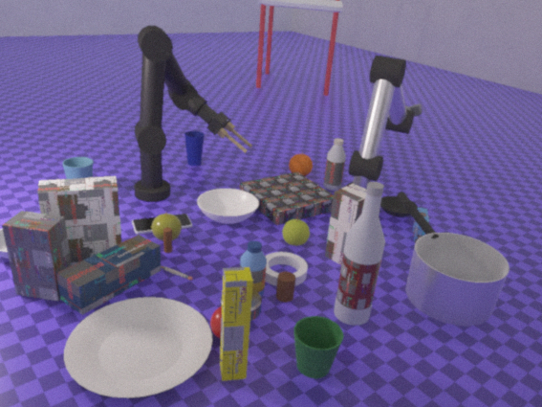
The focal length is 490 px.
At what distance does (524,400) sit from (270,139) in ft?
4.508

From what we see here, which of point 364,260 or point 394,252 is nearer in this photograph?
point 364,260

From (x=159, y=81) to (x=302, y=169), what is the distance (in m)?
0.557

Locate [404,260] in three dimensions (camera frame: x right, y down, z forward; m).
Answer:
(0.343, 0.147, 1.240)

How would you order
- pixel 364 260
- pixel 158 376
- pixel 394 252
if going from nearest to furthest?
1. pixel 158 376
2. pixel 364 260
3. pixel 394 252

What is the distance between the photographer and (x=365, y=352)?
93.3cm

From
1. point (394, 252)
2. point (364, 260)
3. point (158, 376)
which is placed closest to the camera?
point (158, 376)

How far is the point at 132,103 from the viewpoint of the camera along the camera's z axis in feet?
7.505

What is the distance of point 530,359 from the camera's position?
947 millimetres

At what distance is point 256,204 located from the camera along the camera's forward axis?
1368mm

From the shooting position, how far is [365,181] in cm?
150.1

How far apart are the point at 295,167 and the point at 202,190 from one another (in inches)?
12.83

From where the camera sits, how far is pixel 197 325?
3.101 ft

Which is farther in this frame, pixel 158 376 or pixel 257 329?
pixel 257 329

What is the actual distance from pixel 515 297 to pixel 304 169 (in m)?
0.760

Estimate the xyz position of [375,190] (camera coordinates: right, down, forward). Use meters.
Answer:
(0.191, -0.025, 0.891)

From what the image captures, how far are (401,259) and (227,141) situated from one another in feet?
3.085

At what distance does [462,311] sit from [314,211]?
0.531 metres

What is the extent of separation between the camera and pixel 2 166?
157.1 cm

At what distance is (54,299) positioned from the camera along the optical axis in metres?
1.006

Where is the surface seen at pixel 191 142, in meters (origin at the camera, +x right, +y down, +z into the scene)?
(-0.264, -0.204, 1.640)

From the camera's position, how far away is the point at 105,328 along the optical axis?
0.931 metres
